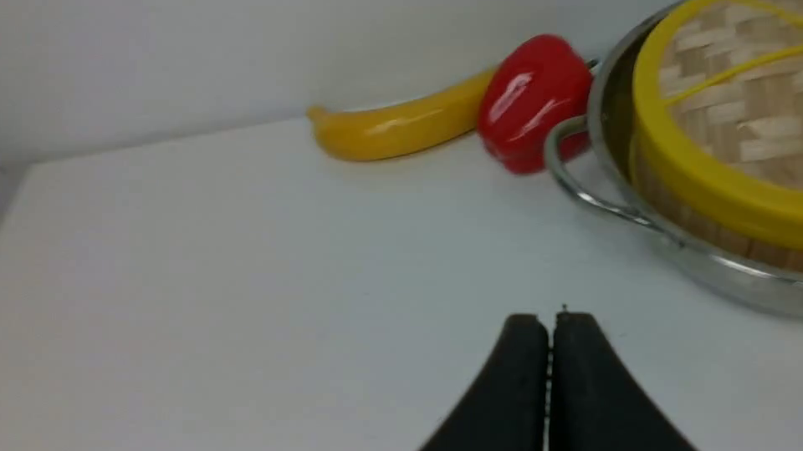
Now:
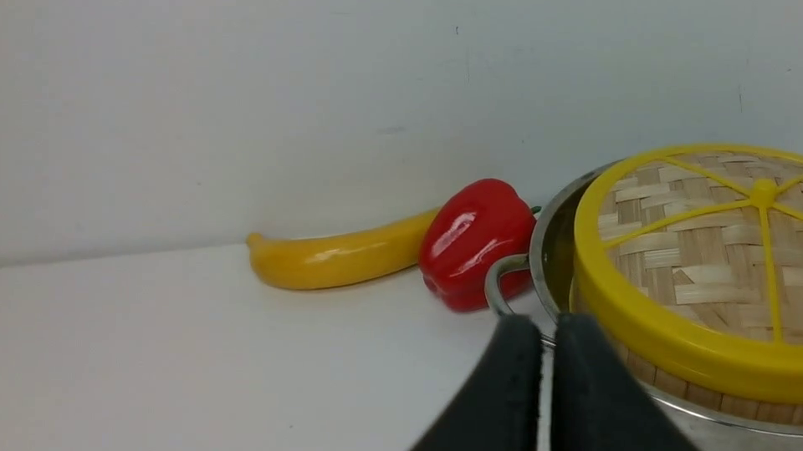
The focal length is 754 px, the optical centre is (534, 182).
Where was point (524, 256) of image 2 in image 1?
[582, 118]
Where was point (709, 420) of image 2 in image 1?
[772, 277]
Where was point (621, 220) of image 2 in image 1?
[683, 72]
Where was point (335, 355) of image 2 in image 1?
[407, 222]
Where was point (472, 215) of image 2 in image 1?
[528, 75]
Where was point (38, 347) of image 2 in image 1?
[133, 231]
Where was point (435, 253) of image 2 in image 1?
[492, 118]
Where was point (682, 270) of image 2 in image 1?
[749, 124]
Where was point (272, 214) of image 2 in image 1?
[329, 85]
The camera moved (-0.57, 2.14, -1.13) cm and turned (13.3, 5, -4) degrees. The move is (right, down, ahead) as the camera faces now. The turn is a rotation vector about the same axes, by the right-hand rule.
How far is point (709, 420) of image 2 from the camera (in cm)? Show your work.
In image 1: (772, 277)
Lens distortion: small
Corrected for the turn = (772, 277) rotated by (-13.3, -5, 4) degrees = (700, 474)
Parallax in y = 474 - 420 = 54 px
Pixels from centre = 474 - 182 = 292 px
Depth = (focal length * move down - pixels from centre * move ahead) / parallax = (754 * 2.14 - 292 * (-1.13)) / 54 = (1613.56 - (-329.96)) / 54 = 1943.52 / 54 = 36.0 cm
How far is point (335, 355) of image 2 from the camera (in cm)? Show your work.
In image 1: (407, 222)
Lens distortion: small
Corrected for the turn = (407, 222) rotated by (-13.3, -5, 4) degrees = (322, 393)
Parallax in y = 393 - 355 = 38 px
Pixels from centre = 393 - 182 = 211 px
Depth = (focal length * move down - pixels from centre * move ahead) / parallax = (754 * 2.14 - 211 * (-1.13)) / 38 = (1613.56 - (-238.43)) / 38 = 1851.99 / 38 = 48.7 cm
